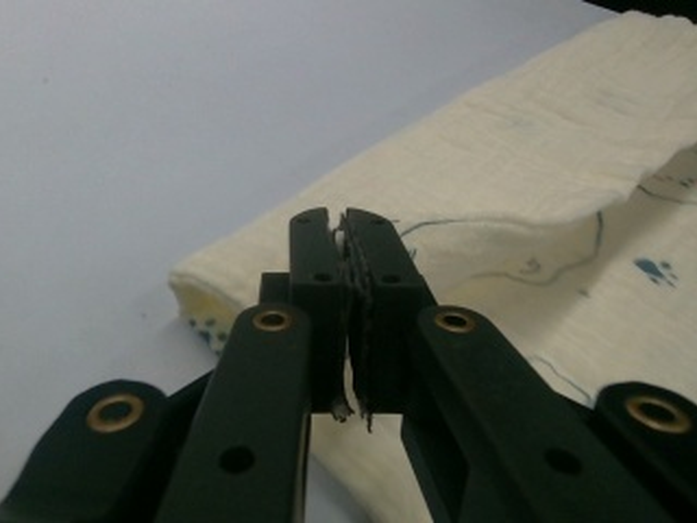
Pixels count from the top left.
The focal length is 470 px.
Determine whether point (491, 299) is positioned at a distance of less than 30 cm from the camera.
yes
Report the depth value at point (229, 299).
approximately 12.3 cm
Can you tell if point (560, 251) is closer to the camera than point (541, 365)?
no
